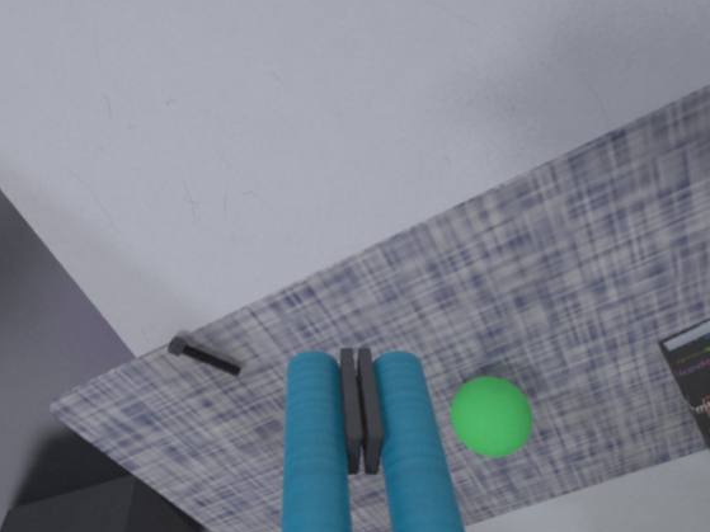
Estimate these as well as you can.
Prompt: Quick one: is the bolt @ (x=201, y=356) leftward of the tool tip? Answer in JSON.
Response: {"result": true}

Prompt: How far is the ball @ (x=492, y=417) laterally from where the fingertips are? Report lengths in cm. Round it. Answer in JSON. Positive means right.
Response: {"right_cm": 9}

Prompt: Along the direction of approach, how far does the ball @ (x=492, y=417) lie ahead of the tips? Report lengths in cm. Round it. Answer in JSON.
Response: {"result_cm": 11}

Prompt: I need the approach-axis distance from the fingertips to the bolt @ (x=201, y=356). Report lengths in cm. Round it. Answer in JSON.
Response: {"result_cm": 13}

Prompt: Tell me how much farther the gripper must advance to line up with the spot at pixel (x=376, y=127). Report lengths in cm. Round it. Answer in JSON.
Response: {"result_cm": 14}

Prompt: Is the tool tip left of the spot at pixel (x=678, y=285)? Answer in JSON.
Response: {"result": true}

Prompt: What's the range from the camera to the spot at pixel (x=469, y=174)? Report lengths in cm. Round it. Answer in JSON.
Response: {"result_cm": 23}

